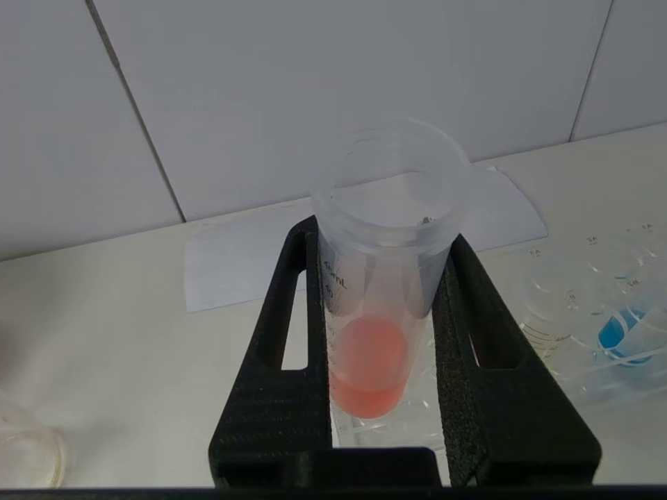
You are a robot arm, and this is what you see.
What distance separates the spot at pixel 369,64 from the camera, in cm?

36.4cm.

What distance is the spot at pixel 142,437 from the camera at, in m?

0.286m.

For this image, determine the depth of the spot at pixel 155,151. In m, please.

0.377m.

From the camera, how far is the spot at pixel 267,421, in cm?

7.1cm.

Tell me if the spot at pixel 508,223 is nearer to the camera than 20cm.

Nope.

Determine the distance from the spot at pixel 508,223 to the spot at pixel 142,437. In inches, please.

12.7in.

